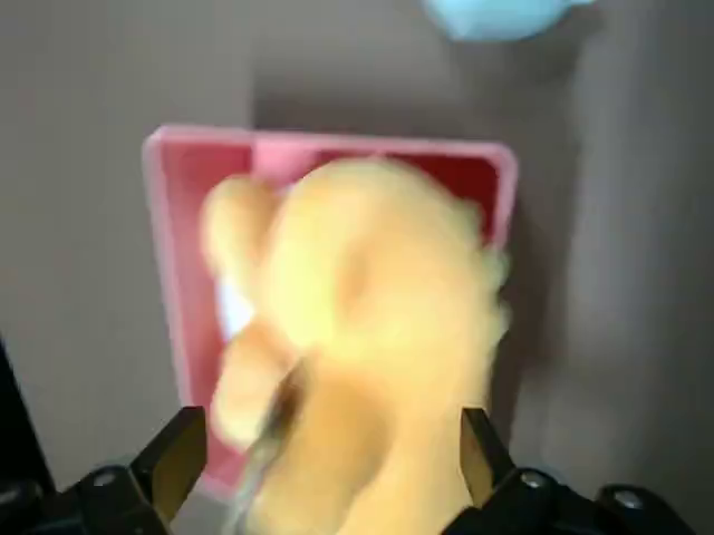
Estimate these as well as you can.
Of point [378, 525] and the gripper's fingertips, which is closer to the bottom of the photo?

point [378, 525]

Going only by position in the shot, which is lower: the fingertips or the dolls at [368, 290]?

the fingertips

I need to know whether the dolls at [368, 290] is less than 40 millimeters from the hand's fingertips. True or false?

false

